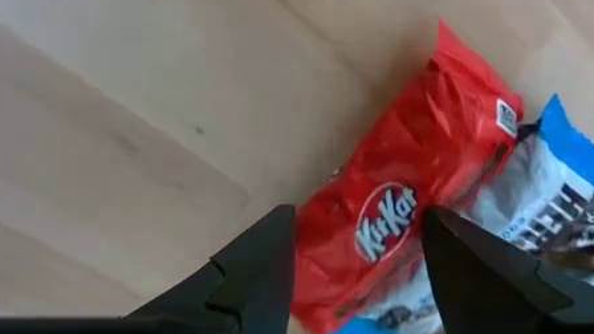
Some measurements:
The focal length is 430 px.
* **the red KitKat at <402, 207> distance (gripper tips):** 0.010 m.
* **the blue-and-white bar at <542, 191> left/right of gripper:** Right.
* **depth to the blue-and-white bar at <542, 191>:** 0.105 m.
* **Cam-frame gripper up/down to face the blue-and-white bar at <542, 191>:** Up.
